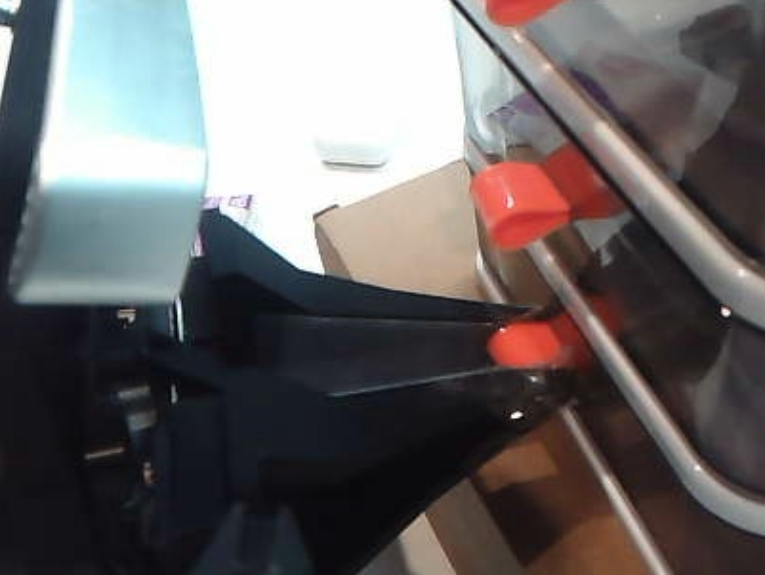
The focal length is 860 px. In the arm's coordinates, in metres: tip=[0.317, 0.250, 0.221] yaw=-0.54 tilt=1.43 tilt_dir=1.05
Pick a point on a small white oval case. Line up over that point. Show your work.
Small white oval case: at (353, 151)
Spot straight below the gripper: below the image
Offset right in the image ≈ -0.013 m
Offset up in the image ≈ 0.317 m
Image right, in the arm's axes = (cos(yaw), sin(yaw)) = (cos(-0.54), sin(-0.54)) = (0.858, -0.514)
Image up, in the arm's axes = (-sin(yaw), cos(yaw)) = (0.514, 0.858)
Move = offset right × image right + offset up × image up = -0.013 × (0.858, -0.514) + 0.317 × (0.514, 0.858) = (0.152, 0.279) m
New position = tip + move = (0.317, 0.250) + (0.152, 0.279) = (0.469, 0.529) m
Distance to move = √(0.152² + 0.279²) = 0.318 m
Lined up before moving (within 0.02 m)? 0.318 ≥ 0.02, so no
